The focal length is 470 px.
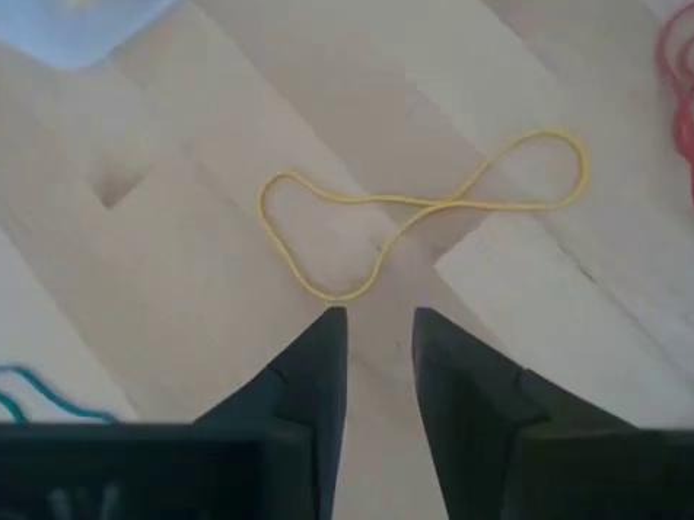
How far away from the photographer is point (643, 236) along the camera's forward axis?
0.195m

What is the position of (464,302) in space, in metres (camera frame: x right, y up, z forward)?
(0.048, -0.017, 0.198)

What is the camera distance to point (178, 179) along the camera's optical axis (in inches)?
8.27

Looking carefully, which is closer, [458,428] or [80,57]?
[458,428]

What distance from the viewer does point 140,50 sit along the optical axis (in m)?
0.215

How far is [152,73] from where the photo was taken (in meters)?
0.214

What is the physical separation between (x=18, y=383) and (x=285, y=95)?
177mm

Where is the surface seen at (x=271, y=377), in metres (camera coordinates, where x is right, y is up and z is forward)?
(-0.011, -0.018, 0.071)

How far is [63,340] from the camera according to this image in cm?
20.9

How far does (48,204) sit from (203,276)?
0.268ft

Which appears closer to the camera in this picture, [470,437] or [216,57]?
[470,437]

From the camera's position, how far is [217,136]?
0.689 feet

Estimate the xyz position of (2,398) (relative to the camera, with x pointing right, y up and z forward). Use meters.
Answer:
(-0.157, -0.063, 0.209)

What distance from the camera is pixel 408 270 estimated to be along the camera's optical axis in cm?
20.1

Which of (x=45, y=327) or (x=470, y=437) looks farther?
(x=45, y=327)

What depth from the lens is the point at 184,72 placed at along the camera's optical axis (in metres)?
0.213

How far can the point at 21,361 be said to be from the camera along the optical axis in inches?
8.25

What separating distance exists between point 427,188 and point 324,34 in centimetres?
8.3

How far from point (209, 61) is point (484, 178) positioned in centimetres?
13.3

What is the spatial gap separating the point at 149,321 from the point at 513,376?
17.5 cm

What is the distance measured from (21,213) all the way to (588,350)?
25.6cm
